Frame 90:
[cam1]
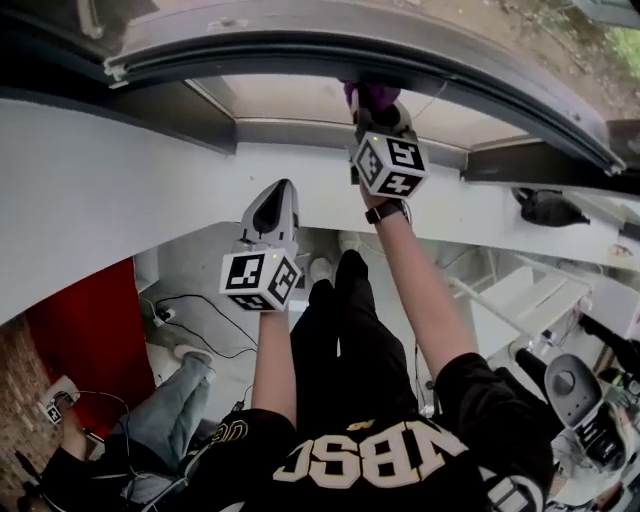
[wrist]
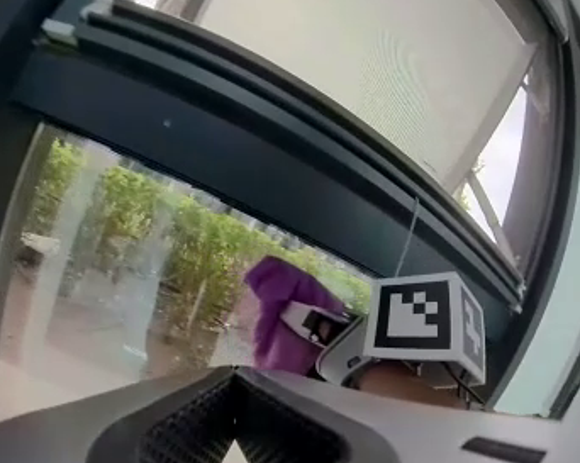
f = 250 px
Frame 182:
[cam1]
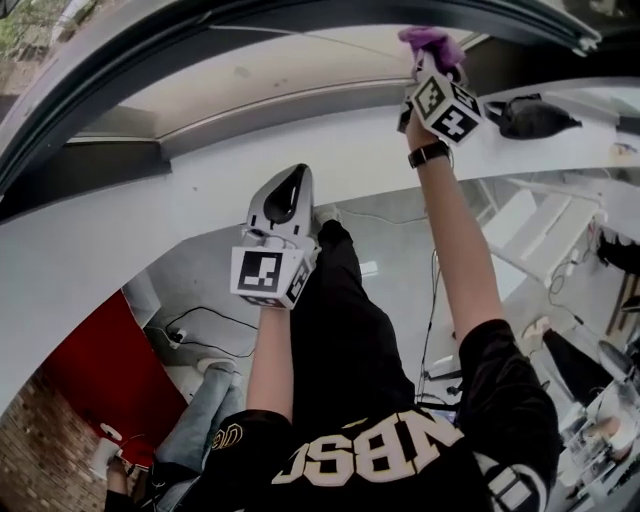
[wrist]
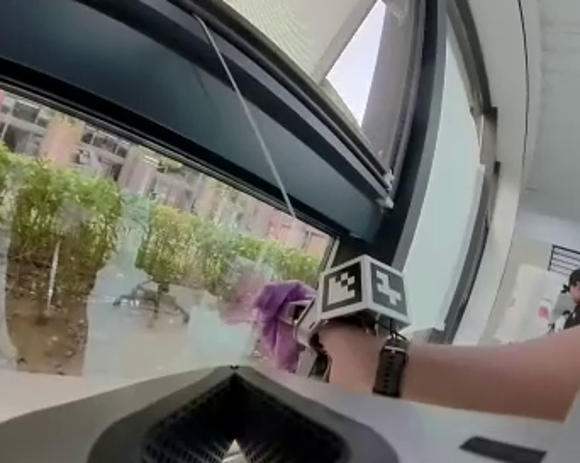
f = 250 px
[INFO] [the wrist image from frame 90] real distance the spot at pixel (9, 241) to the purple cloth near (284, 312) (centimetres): 37
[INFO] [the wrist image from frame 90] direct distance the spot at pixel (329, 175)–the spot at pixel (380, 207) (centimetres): 7
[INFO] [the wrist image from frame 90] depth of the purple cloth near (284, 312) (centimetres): 30
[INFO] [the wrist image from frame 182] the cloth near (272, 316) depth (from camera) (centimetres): 41
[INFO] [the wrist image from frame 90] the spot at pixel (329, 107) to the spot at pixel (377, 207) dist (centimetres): 12
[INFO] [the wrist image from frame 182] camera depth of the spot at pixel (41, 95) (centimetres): 15
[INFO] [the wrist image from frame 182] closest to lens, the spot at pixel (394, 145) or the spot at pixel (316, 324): spot at pixel (316, 324)
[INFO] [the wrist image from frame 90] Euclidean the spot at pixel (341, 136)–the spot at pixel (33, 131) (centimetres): 33
